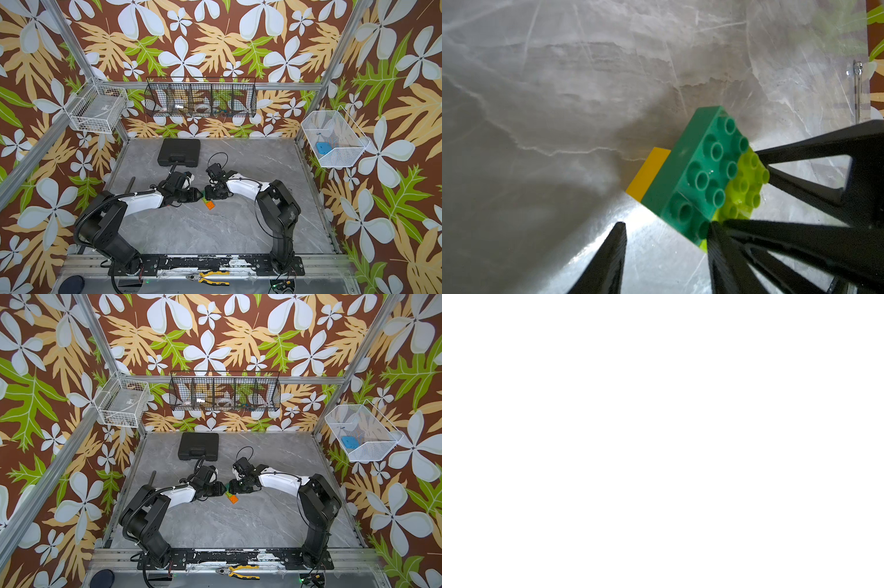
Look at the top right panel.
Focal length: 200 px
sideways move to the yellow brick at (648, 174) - left by 10mm
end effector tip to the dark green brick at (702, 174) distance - 33mm
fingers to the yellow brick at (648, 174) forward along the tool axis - 27mm
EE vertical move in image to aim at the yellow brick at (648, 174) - up
